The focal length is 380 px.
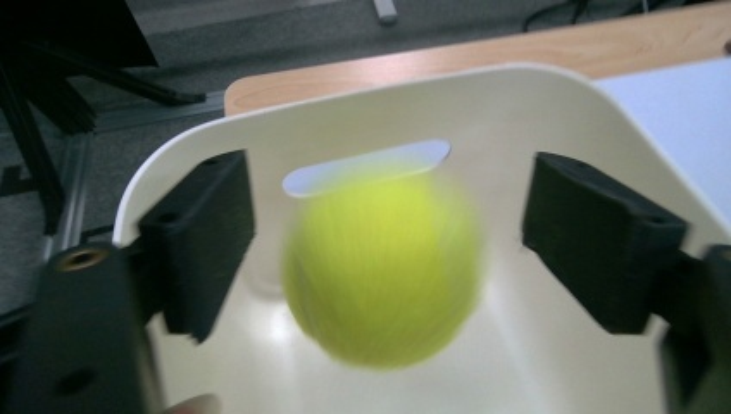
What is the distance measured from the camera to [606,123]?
0.141 metres

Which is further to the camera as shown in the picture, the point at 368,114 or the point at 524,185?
the point at 524,185

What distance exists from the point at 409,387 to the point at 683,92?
0.362 meters

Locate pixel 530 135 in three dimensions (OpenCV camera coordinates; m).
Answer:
(0.075, -0.033, 0.170)

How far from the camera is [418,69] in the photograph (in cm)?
38.4

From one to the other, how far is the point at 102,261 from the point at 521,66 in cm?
15.2

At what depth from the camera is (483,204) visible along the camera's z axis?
22.0 centimetres

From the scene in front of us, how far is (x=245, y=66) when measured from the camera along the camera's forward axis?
134.3cm

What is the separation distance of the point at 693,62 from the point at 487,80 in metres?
0.399

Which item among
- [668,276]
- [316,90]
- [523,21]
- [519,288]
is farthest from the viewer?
[523,21]

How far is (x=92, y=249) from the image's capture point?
7.1cm

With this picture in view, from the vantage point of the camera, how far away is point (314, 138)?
15.8cm

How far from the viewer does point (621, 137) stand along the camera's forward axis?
5.39 inches

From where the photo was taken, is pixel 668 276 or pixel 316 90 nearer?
pixel 668 276

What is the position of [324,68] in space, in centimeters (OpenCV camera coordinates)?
(-4.1, -14.2, 38.2)

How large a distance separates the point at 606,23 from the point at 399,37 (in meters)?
1.093

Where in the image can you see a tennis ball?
(383,268)

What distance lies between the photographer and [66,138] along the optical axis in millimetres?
1199
